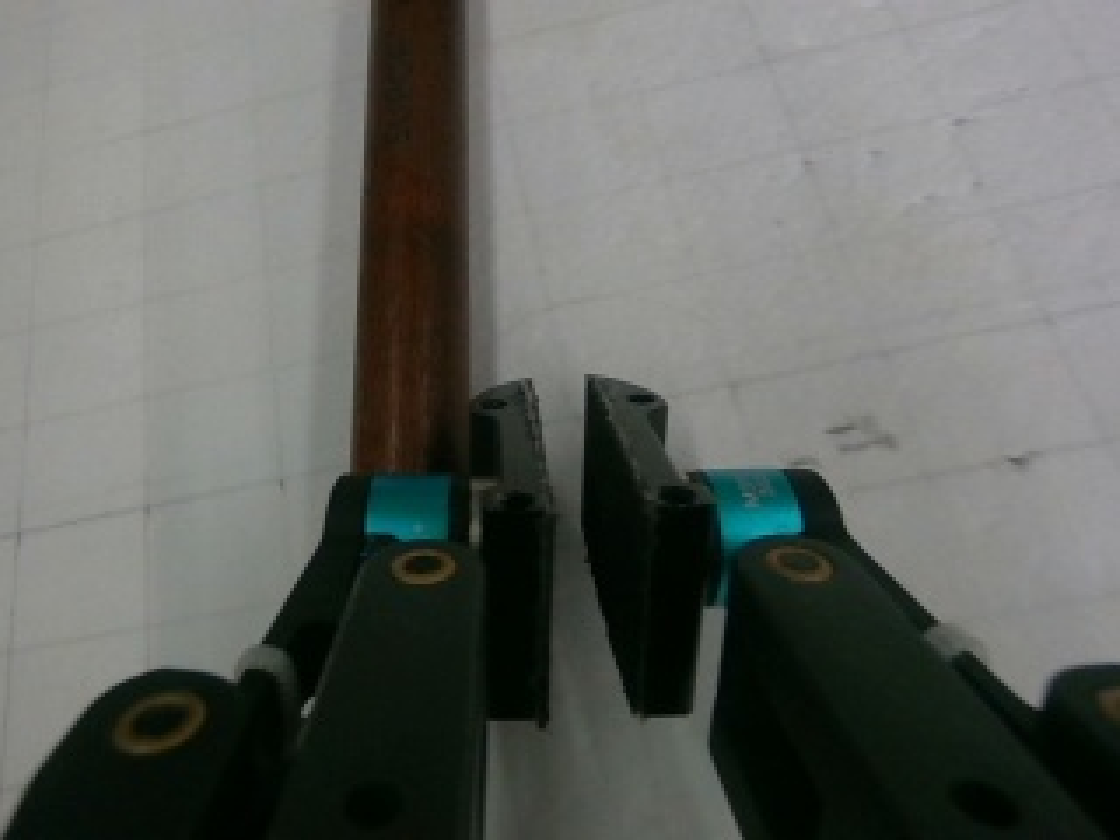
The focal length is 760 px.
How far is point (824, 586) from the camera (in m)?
0.065
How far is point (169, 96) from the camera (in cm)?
15.5
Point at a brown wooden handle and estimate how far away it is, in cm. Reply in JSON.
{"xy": [414, 390], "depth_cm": 9.3}
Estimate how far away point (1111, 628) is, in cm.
9.4
